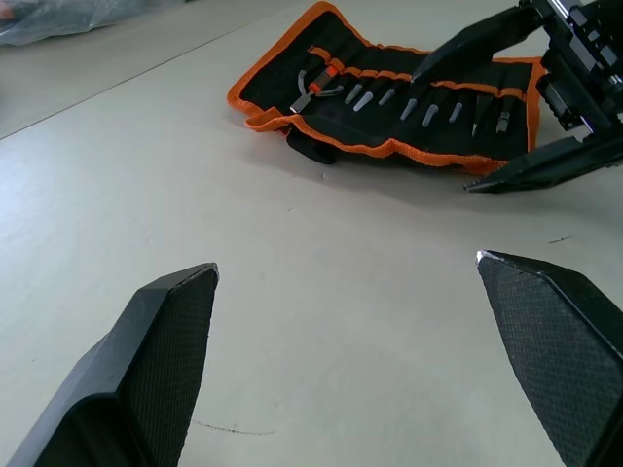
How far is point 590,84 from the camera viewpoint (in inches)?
7.36

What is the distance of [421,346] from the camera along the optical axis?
0.511 feet

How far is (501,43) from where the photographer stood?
20.6cm

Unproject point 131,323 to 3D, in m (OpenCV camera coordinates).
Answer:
(-0.031, 0.016, 0.066)

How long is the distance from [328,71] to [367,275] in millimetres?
187

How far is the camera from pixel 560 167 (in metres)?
0.194

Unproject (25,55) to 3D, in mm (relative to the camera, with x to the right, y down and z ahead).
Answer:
(-258, -159, 343)

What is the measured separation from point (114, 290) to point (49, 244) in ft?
0.181

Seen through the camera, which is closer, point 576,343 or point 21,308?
point 576,343

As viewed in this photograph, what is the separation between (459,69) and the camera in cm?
21.2

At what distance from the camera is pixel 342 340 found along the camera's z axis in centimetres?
15.9

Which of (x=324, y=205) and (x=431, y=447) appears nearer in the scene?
(x=431, y=447)

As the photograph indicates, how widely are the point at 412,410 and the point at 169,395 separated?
0.100 metres

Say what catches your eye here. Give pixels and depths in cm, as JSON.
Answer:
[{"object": "tweezers", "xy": [429, 110], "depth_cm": 25.7}]

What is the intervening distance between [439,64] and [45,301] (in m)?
0.228

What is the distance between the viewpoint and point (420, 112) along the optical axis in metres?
0.259

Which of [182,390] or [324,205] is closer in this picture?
[182,390]

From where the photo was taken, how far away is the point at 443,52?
205mm
